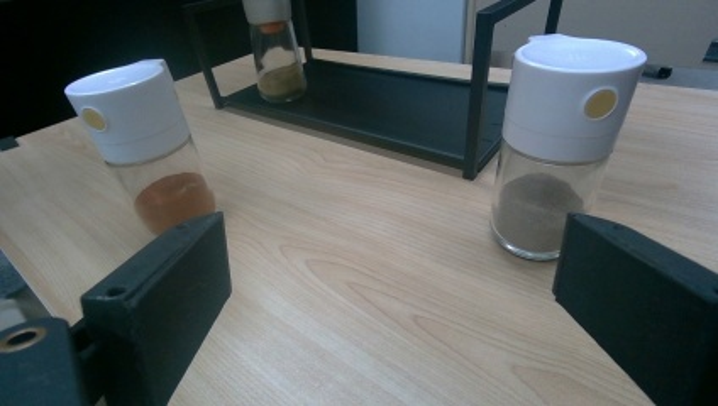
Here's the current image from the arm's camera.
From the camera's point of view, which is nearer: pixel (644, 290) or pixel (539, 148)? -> pixel (644, 290)
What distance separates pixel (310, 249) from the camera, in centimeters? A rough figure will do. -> roughly 27cm
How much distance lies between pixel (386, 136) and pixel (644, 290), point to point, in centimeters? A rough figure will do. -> roughly 33cm
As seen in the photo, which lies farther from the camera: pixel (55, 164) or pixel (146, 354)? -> pixel (55, 164)
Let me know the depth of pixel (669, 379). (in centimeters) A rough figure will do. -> roughly 7cm
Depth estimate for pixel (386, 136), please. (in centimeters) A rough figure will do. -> roughly 39cm
